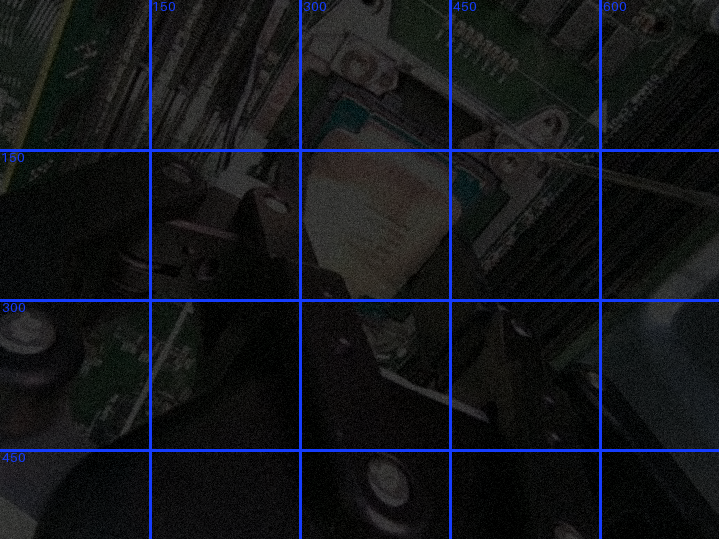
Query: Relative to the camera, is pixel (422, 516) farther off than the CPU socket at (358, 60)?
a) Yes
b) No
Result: b
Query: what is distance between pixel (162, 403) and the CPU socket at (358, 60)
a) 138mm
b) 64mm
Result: a
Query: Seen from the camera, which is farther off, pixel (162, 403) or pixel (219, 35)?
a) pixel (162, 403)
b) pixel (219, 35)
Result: a
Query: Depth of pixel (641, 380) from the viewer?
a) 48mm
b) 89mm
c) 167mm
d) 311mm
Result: c
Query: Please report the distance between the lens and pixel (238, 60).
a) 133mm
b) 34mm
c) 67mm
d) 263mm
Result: a
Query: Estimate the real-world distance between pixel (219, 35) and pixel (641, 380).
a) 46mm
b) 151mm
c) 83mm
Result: b
